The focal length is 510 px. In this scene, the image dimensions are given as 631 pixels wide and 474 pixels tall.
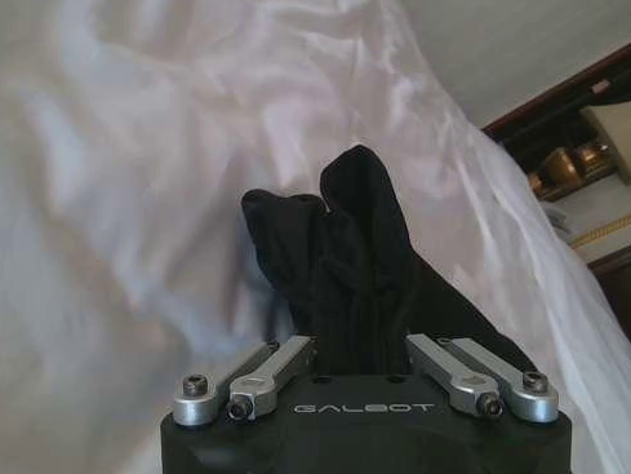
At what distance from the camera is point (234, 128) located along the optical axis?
28.8 centimetres

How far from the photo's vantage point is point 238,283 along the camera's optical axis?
0.782 ft

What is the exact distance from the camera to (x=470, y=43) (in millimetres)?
3383

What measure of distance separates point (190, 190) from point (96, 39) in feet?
0.259

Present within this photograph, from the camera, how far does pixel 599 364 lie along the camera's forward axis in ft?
2.820

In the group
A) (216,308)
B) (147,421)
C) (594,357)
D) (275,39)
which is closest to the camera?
(147,421)

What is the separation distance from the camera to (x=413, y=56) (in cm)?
116.0

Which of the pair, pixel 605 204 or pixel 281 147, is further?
pixel 605 204

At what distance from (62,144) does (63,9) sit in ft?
0.234

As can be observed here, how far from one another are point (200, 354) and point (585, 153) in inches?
106.20

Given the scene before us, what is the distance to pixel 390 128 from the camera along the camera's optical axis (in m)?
0.613

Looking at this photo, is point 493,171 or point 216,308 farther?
point 493,171

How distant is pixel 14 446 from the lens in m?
0.141

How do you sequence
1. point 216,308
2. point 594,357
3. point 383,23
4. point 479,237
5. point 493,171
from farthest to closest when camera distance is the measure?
point 493,171, point 383,23, point 594,357, point 479,237, point 216,308

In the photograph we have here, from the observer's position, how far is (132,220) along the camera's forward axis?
19.9 centimetres

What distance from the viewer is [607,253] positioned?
2.269 metres

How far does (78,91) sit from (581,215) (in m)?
2.725

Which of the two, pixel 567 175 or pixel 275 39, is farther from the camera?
pixel 567 175

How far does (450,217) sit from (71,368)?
54.3cm

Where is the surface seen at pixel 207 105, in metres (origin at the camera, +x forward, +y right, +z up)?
(0.277, -0.059, 0.072)

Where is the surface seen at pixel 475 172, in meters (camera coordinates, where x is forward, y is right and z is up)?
(1.151, 0.364, 0.148)

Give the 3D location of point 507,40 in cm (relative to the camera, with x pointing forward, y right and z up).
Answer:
(334.6, 129.4, 132.1)

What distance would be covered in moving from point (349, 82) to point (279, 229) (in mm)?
326
